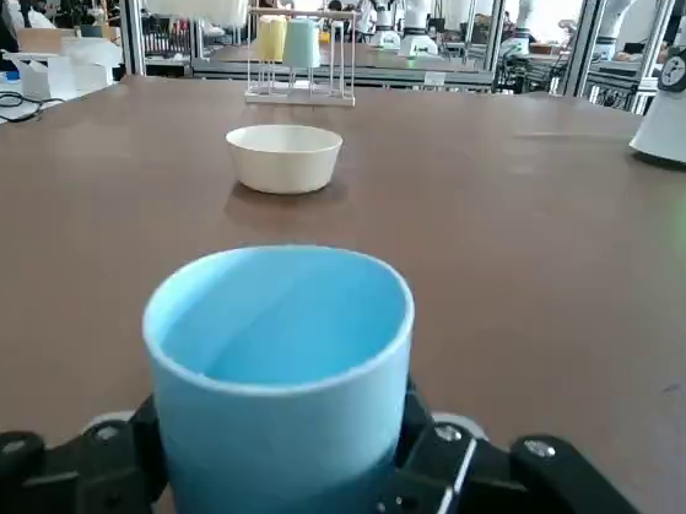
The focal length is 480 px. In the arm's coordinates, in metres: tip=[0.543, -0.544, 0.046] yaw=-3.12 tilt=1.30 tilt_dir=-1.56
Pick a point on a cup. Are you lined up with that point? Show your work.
Cup: at (281, 368)
Where the gripper would land if lowered vertically: (292, 484)
Offset right in the picture: about -0.005 m
Offset up in the picture: about 0.006 m
Picture right, in the arm's axes = (cos(yaw), sin(yaw)) = (cos(-3.12), sin(-3.12)) = (-1.000, -0.022)
Picture up, in the arm's axes = (-sin(yaw), cos(yaw)) = (0.022, -1.000)
Move = offset right * picture right + offset up * picture up = -0.005 * (-1.000, -0.022) + 0.006 * (0.022, -1.000) = (0.005, -0.006) m
Goal = tip + move = (0.543, -0.544) + (0.005, -0.006) = (0.548, -0.550) m
Distance to move = sqrt(0.005^2 + (-0.006)^2) = 0.008 m
Lined up (within 0.02 m)? 0.008 < 0.02, so yes
